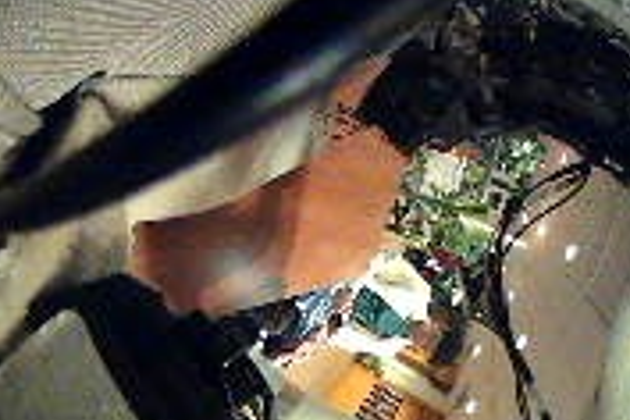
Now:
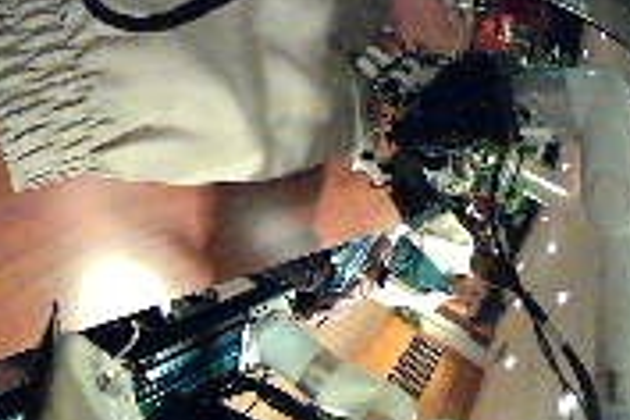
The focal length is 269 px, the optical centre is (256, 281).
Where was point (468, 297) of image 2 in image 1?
[425, 342]
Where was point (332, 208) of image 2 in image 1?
[301, 258]
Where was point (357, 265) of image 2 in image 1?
[322, 311]
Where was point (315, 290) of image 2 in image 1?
[281, 332]
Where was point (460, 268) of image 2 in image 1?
[419, 315]
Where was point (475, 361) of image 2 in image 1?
[436, 407]
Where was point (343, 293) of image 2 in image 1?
[307, 336]
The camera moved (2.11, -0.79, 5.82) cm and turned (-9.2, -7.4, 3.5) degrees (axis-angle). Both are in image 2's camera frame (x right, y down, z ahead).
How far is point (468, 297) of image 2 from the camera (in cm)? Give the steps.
In image 1: (425, 342)
Lens distortion: too large to triangulate
Depth by eye ≈ 100.5 cm
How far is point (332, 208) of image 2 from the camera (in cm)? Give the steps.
In image 1: (301, 258)
Lens distortion: small
Without the rotation = (301, 258) rotated by (9.2, 7.4, -3.5) degrees = (337, 208)
Shift in x = 337 − 332 = 5 px, too small to triangulate
Depth by eye ≈ 39.6 cm
